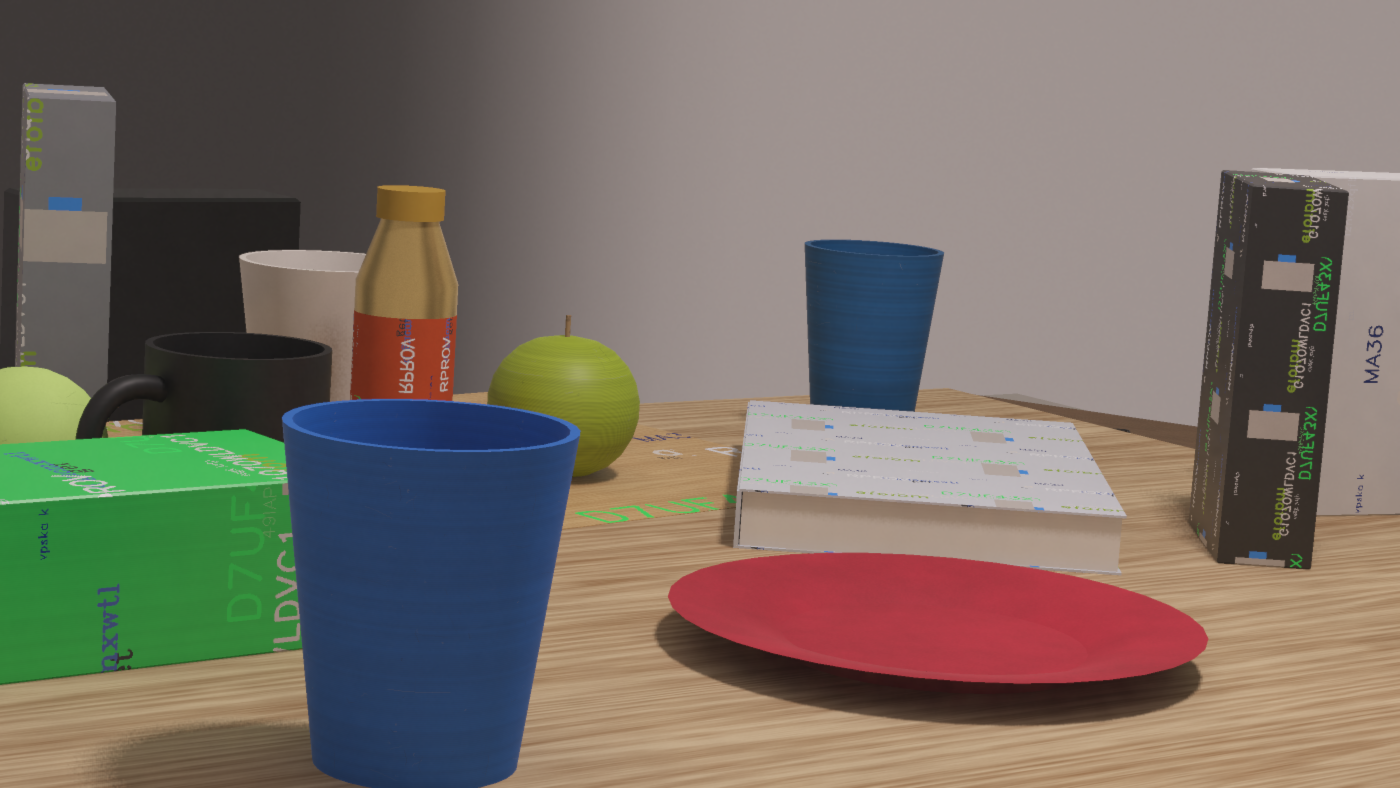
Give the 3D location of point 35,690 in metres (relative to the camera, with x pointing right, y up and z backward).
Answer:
(-0.213, -0.095, -0.897)

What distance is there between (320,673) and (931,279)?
2.175 feet

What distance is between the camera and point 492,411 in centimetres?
86.8

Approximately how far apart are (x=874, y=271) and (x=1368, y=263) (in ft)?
0.800

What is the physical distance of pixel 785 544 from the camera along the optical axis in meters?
1.183

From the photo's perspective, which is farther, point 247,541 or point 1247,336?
point 1247,336

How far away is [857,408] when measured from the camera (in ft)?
4.629

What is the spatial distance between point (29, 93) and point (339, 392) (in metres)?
0.209

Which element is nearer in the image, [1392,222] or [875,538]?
[875,538]

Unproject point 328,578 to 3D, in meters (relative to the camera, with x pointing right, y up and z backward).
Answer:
(-0.107, -0.053, -0.808)

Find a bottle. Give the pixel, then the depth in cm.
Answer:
(405, 302), 122.0 cm

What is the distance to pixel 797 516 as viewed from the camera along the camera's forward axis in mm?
1181

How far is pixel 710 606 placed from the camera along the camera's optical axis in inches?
40.14

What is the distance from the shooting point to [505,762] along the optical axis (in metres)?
0.832

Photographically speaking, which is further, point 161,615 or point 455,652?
point 161,615

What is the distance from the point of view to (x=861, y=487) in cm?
119.9

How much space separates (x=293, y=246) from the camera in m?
3.030

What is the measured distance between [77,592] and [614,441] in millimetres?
416
